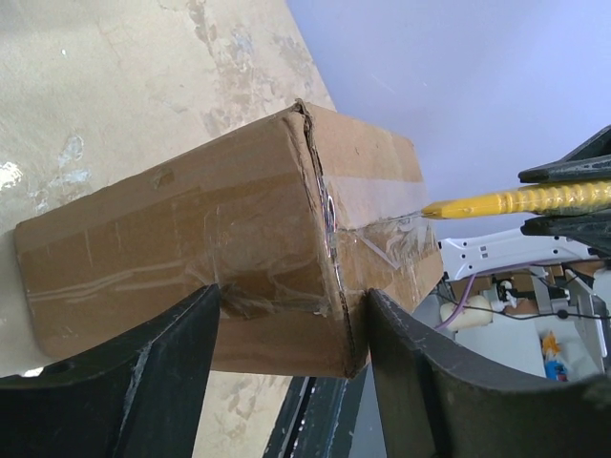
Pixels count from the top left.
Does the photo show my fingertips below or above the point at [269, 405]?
above
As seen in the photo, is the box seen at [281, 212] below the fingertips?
no
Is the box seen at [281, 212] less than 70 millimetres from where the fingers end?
yes
